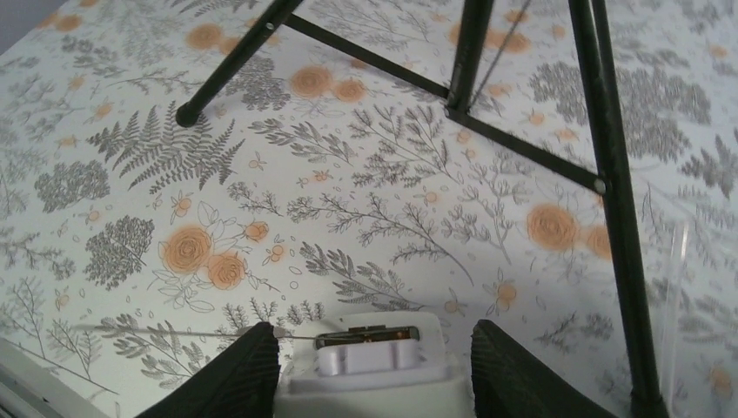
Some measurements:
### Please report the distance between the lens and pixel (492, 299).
26.9 centimetres

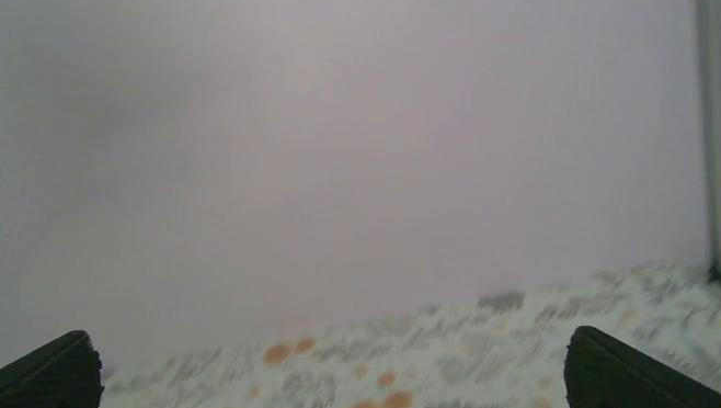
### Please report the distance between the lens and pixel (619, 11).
47.2 centimetres

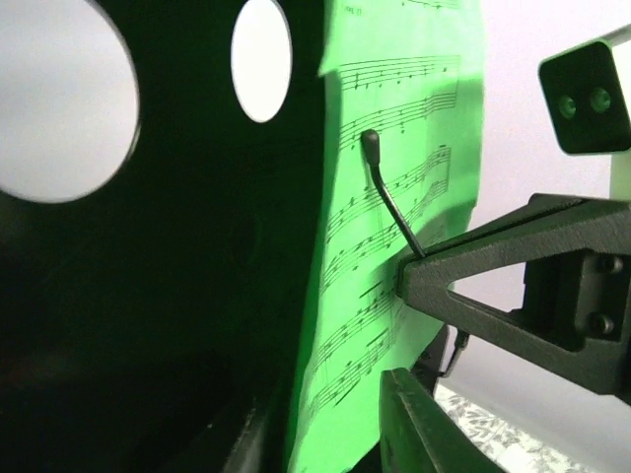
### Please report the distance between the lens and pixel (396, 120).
14.7 centimetres

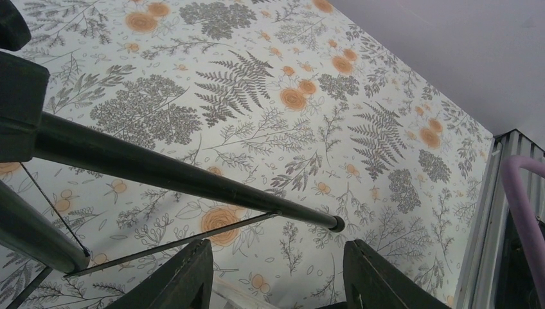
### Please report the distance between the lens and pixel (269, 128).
36.8 centimetres

